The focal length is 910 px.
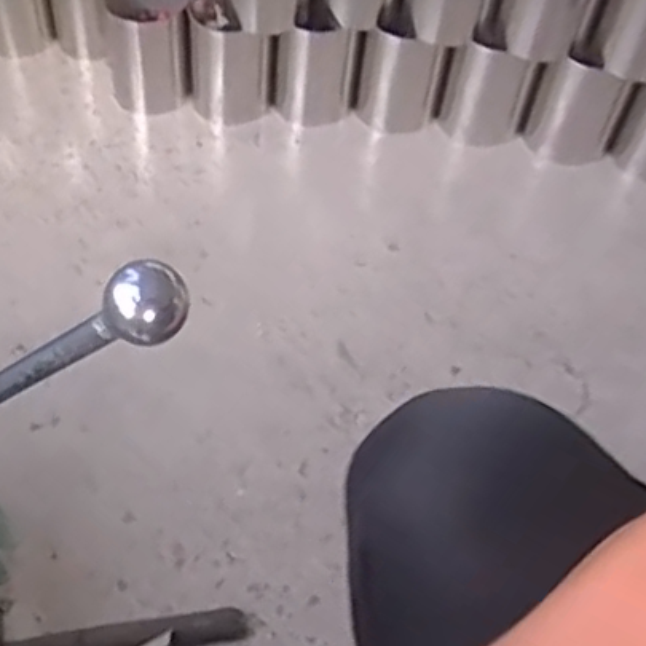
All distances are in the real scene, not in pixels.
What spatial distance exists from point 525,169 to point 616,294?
0.841ft

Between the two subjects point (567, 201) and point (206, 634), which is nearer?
point (206, 634)

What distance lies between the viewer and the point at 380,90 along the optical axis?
1.364 m

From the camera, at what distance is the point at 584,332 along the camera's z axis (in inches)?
45.83

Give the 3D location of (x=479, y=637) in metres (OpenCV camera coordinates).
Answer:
(0.081, 0.167, 0.497)

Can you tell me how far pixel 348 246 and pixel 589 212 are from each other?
0.348 meters

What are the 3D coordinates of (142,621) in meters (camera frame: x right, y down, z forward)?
(-0.178, 0.295, 0.872)

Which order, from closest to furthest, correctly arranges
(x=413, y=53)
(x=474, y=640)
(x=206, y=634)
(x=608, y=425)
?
1. (x=474, y=640)
2. (x=206, y=634)
3. (x=608, y=425)
4. (x=413, y=53)

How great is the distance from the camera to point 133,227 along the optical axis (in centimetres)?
123.5

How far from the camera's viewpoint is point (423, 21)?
4.192 ft

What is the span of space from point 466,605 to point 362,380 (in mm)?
627

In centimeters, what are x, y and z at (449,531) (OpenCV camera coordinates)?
(6.5, 11.2, 50.0)

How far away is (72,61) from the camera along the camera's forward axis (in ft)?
4.789

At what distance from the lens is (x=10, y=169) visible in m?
1.289

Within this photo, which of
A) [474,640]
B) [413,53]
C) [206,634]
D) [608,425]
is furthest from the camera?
[413,53]

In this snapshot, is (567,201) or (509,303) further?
(567,201)

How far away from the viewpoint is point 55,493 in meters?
0.963

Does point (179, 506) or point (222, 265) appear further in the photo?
point (222, 265)

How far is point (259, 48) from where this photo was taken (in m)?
1.318

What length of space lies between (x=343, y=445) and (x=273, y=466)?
0.281ft

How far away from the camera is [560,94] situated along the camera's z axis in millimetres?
1315

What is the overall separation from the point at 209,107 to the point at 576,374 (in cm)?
65.4

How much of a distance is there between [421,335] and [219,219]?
323 mm
